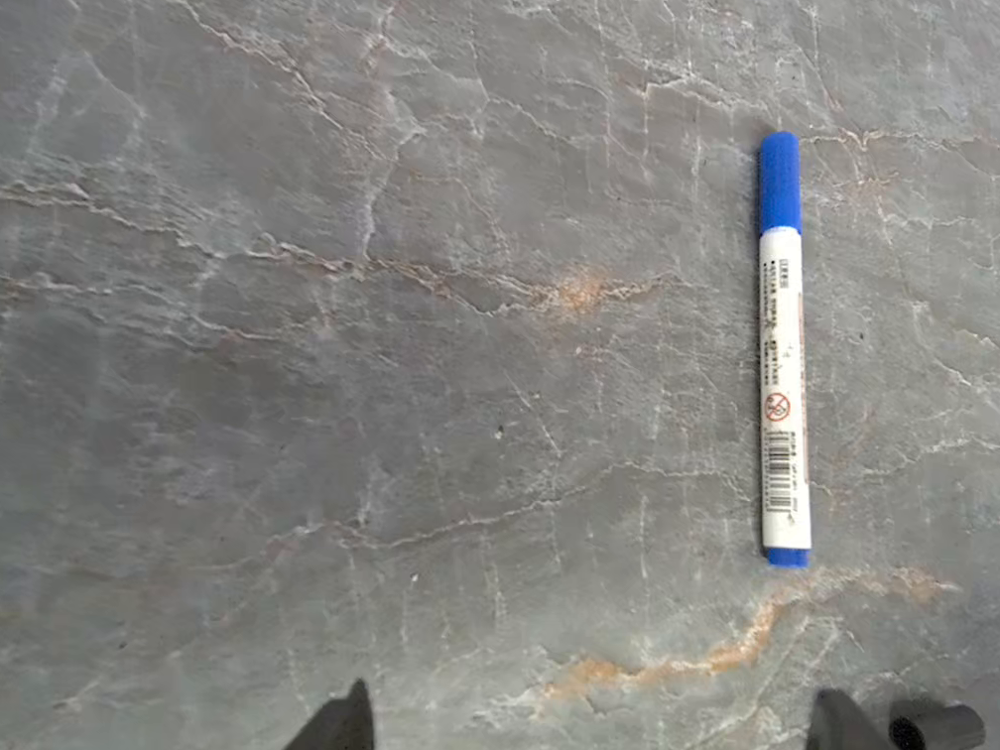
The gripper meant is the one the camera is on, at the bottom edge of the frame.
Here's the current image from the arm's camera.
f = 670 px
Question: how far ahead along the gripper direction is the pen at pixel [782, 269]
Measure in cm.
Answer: 14.9

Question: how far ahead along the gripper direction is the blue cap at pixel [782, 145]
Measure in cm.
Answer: 17.8

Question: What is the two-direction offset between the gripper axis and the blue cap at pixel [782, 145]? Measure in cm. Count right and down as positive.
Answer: 7.6, -4.4

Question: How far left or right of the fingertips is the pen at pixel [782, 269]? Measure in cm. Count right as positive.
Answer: 7.2

